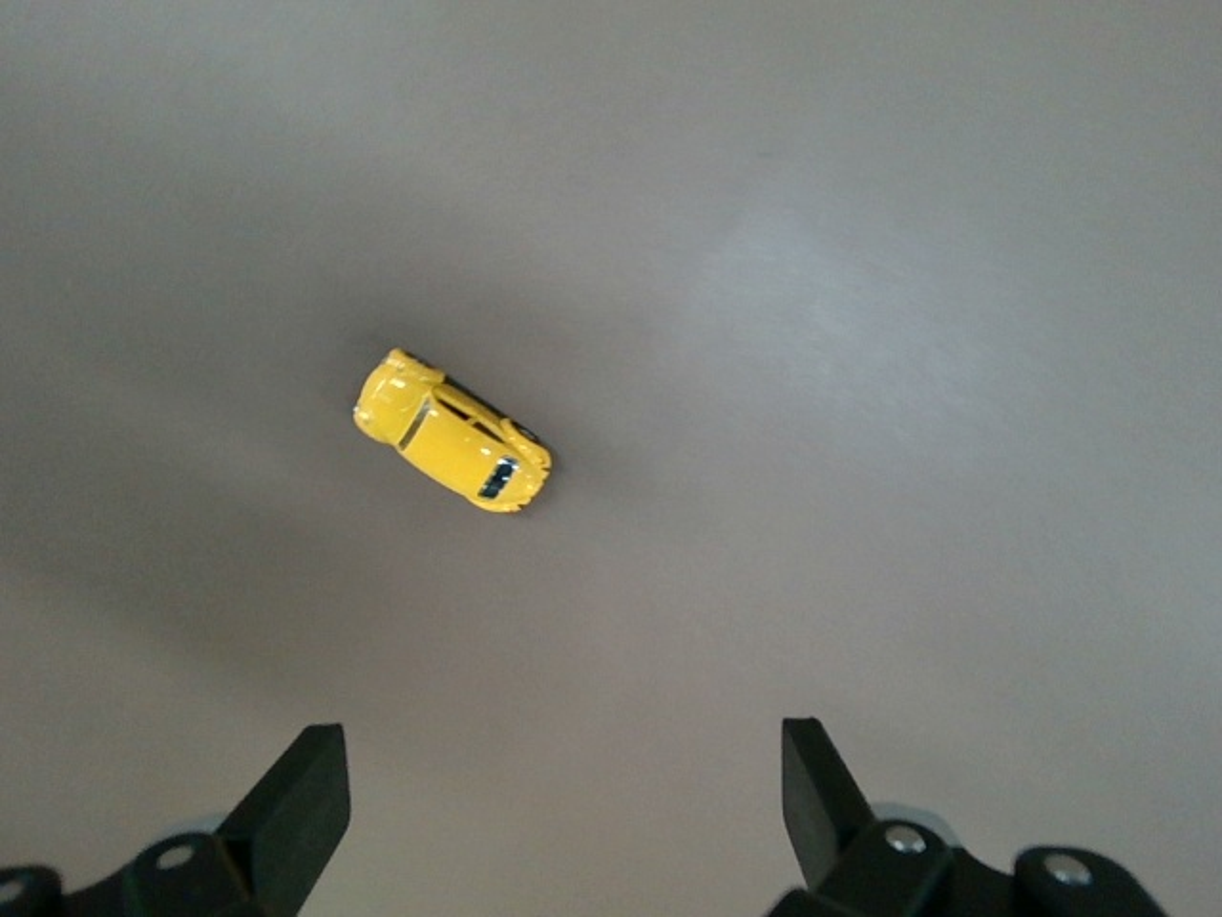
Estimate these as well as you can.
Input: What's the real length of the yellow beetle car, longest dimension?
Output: 10.1 centimetres
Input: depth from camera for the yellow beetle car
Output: 36.0 centimetres
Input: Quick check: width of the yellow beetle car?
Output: 4.6 centimetres
